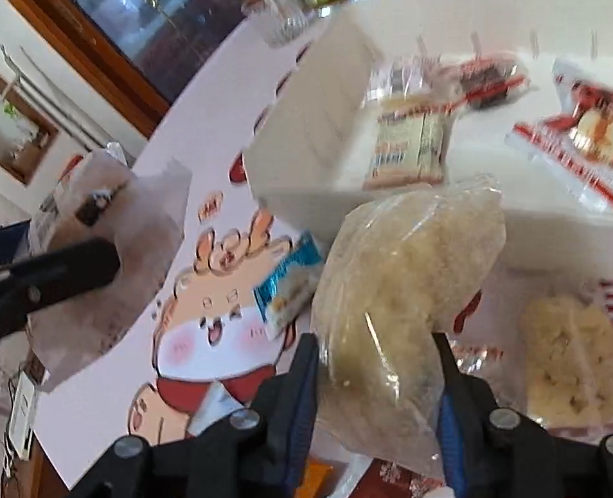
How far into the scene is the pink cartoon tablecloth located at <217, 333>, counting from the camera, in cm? 34.5 centimetres
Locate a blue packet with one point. <288, 282>
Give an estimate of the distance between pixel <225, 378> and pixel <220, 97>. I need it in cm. 43.8 centimetres
